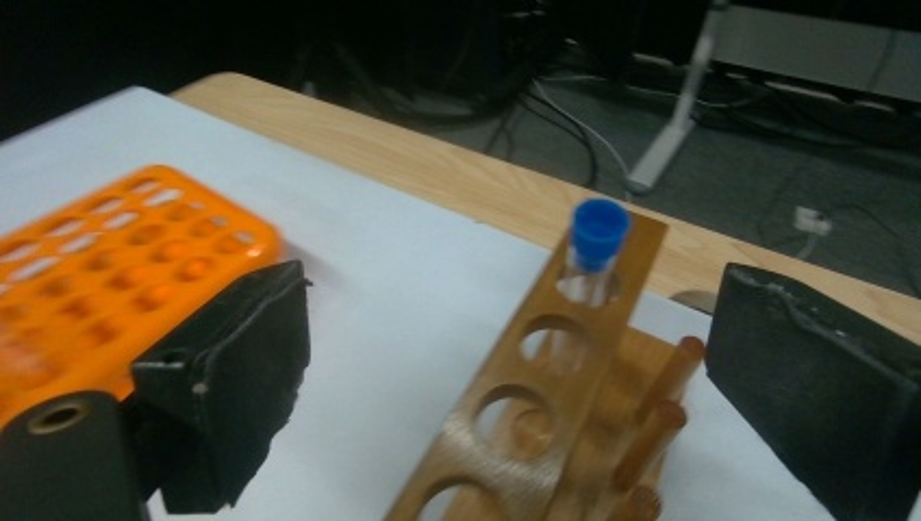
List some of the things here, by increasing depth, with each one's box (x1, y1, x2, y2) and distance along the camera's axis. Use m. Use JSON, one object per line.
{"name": "test tube with blue cap", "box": [550, 200, 630, 371], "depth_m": 0.133}
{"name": "wooden test tube rack", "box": [387, 215, 704, 521], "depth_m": 0.134}
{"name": "orange plastic rack", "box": [0, 165, 280, 428], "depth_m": 0.222}

